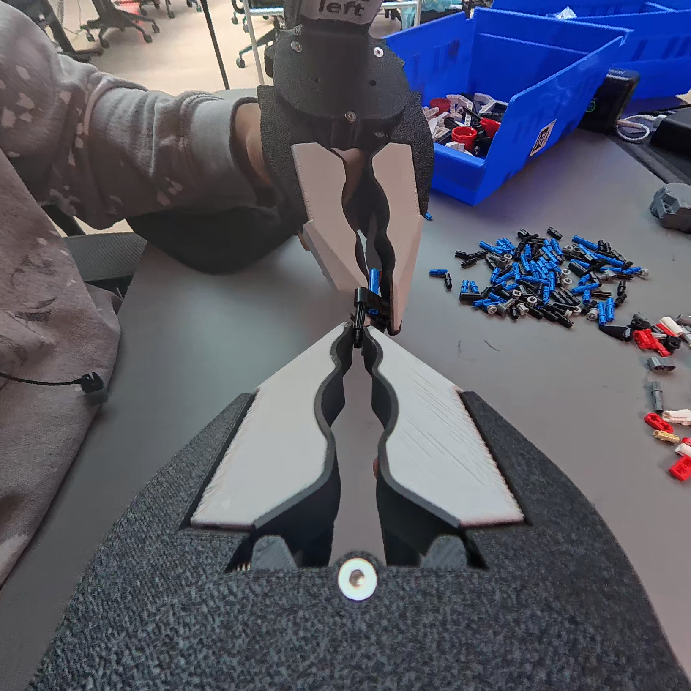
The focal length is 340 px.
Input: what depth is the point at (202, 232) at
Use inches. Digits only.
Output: 13.4
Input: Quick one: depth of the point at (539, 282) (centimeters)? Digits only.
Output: 29.0
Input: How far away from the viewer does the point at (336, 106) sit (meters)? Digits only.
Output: 0.180
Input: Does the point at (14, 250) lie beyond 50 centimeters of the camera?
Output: No
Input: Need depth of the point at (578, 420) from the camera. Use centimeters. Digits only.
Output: 21.5
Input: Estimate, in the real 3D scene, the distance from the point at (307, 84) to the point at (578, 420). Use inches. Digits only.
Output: 9.9
